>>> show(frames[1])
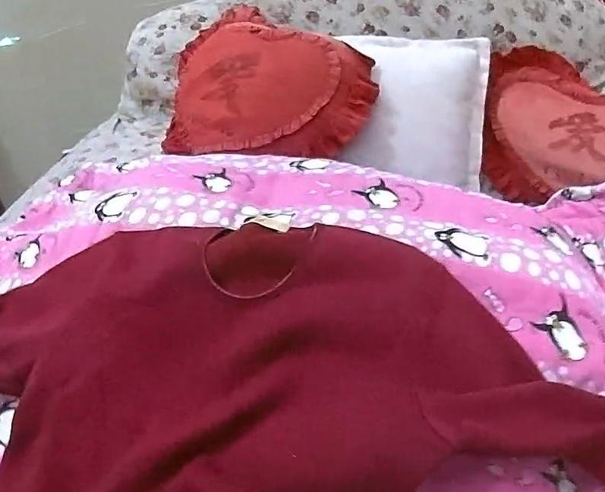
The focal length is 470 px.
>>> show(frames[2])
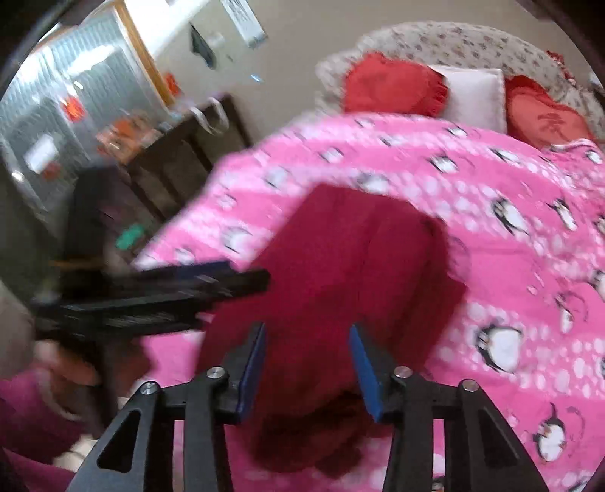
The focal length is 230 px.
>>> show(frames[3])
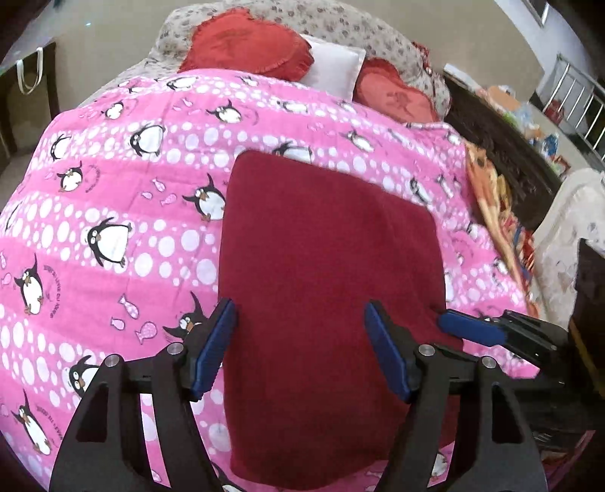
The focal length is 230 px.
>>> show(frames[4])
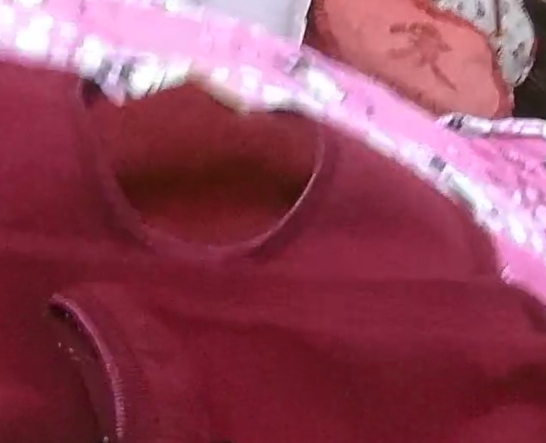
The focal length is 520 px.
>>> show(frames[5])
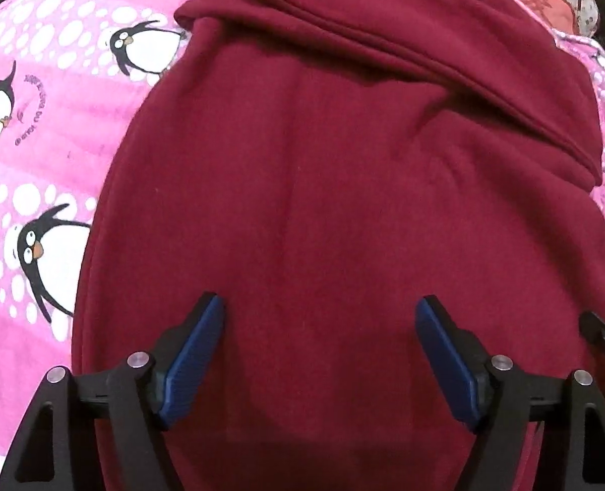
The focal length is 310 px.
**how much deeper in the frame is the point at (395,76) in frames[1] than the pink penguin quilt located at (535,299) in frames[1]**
440 mm.

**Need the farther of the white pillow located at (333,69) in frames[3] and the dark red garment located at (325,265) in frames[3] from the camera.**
The white pillow.

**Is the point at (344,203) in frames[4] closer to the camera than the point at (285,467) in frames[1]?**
Yes.

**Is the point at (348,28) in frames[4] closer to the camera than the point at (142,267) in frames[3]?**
No.

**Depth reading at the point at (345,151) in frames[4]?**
223 mm.

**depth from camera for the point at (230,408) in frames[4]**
131 mm.

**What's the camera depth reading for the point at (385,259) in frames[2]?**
152 mm.

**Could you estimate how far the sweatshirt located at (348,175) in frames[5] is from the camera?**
146 mm.

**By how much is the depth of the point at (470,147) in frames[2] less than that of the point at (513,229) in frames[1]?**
215 mm.

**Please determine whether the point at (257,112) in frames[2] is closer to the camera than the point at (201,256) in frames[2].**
No.

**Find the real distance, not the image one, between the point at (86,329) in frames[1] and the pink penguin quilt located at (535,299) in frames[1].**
395 mm.

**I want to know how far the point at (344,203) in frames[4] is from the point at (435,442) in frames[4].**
97 mm.

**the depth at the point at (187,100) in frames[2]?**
1397 mm.

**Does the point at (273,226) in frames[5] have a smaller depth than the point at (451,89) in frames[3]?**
Yes.

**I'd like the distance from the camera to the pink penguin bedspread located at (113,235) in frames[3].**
176 mm.

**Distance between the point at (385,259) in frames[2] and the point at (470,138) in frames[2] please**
304 mm.

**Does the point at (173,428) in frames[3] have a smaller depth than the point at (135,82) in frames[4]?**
Yes.

